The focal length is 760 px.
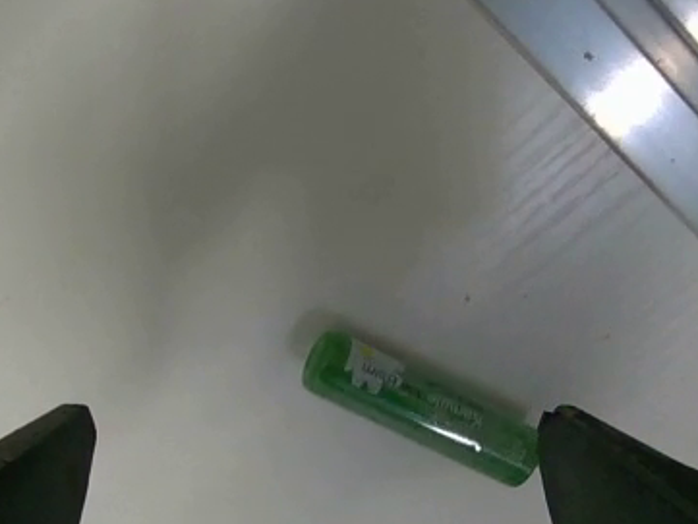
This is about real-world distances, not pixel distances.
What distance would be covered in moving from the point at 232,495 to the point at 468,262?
10.6 cm

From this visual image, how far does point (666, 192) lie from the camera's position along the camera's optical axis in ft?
0.672

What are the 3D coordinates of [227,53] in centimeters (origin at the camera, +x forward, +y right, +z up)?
(17.5, -2.8, 4.7)

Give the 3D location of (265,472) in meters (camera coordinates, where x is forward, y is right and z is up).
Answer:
(0.230, -0.026, -0.065)

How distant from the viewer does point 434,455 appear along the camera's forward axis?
0.741ft

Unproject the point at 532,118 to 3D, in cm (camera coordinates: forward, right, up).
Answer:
(18.1, 4.3, 3.3)

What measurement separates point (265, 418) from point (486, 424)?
2.49 inches

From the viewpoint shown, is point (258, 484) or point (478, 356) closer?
point (478, 356)

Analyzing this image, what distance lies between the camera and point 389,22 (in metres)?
0.171

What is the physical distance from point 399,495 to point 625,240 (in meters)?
0.103

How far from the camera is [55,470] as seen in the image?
12.4 centimetres

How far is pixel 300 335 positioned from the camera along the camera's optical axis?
8.19 inches

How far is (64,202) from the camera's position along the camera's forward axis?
0.191m

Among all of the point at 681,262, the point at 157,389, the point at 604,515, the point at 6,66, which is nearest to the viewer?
the point at 604,515

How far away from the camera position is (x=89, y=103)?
0.590ft

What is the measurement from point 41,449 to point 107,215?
86mm

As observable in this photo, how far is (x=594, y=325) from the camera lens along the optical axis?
0.673 ft

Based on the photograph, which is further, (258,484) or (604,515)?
(258,484)

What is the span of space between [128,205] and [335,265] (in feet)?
0.179

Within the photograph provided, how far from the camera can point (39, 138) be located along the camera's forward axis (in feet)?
0.603

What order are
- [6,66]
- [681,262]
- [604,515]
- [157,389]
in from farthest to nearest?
[157,389] → [681,262] → [6,66] → [604,515]

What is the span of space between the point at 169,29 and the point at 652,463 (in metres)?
0.133

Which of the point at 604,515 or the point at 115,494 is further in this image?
the point at 115,494
